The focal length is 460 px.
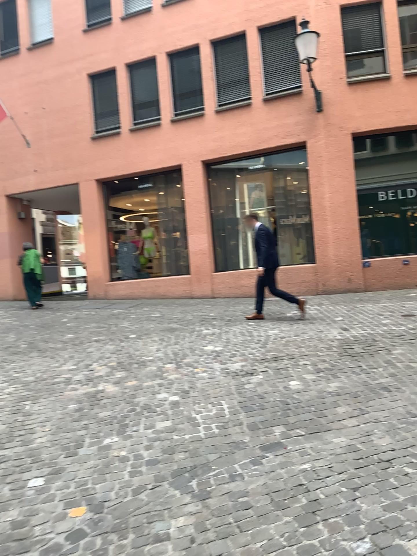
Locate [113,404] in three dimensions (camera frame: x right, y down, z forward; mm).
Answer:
(-808, 1128, 3936)

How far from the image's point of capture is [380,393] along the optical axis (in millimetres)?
3637

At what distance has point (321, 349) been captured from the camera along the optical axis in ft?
16.3

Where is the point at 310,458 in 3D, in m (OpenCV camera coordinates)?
(0.61, 1.10, 2.72)

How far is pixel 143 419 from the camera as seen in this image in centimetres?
358

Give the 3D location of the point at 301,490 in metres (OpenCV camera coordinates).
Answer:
(0.49, 1.13, 2.37)

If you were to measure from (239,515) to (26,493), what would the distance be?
4.23 ft

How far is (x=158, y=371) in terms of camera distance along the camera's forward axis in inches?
188

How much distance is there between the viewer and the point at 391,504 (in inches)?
83.7

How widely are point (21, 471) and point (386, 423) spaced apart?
2.39 metres

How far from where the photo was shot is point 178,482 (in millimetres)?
2660

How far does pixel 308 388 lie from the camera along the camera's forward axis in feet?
12.8

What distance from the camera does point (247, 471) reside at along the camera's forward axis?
2682 mm

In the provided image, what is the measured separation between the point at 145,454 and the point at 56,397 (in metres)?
1.51

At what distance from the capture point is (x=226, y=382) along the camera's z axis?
4.28 meters
